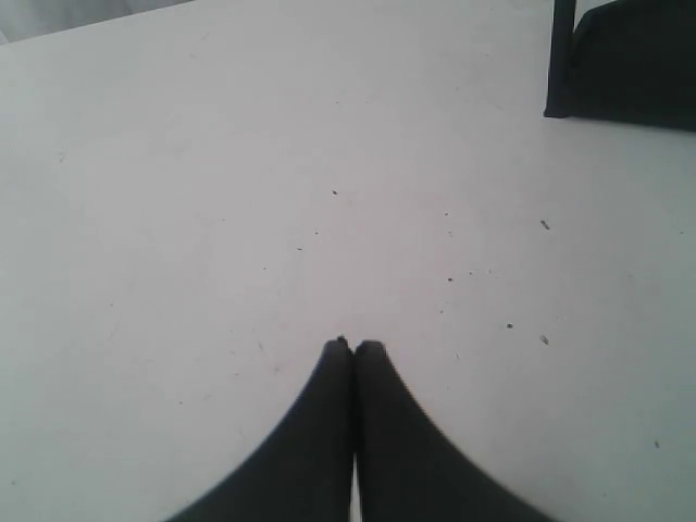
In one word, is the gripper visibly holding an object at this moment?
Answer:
No
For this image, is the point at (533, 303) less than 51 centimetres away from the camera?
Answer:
Yes.
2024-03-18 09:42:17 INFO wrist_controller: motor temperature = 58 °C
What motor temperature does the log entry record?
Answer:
The log entry records a motor temperature of 58 °C.
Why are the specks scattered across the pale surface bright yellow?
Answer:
The specks on the pale surface are dark rather than bright yellow.
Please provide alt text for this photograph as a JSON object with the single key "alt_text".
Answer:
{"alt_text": "A pale, speckled surface with a dark pointed shape at the bottom and a black object at the upper right."}
